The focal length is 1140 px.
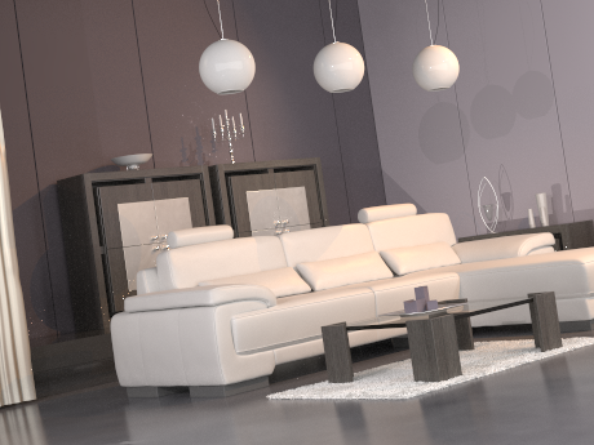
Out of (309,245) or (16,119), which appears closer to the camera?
(309,245)

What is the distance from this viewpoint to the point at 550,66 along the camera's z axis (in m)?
8.98

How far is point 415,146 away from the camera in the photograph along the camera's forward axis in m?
10.1

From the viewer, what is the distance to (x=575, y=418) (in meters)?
3.64

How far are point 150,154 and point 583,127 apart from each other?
10.9 feet

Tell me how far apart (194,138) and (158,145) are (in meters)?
0.35

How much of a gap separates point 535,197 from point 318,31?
248 cm

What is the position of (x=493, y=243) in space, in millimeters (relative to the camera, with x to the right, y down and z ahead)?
(1281, 134, 7393)

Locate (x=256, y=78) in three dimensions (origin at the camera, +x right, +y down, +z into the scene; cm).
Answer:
(-34, -121, 958)

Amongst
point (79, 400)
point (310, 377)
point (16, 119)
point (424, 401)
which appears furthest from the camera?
point (16, 119)

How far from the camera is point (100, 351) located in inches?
282

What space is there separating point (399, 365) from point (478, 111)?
4.34 metres

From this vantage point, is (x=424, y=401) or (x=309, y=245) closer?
(x=424, y=401)

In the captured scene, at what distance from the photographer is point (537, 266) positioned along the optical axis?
20.6ft

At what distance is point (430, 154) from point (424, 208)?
49 centimetres

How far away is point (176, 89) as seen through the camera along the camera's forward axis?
9.02 meters

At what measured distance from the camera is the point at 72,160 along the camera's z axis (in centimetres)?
835

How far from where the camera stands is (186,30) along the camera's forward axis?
9.15m

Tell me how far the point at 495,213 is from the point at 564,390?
537cm

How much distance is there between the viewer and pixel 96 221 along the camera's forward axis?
796cm

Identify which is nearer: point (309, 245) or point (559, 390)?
point (559, 390)

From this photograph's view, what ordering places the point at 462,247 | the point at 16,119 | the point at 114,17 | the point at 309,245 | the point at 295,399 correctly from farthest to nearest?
the point at 114,17, the point at 16,119, the point at 462,247, the point at 309,245, the point at 295,399

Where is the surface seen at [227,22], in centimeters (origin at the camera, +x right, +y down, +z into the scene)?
(-57, -166, 944)
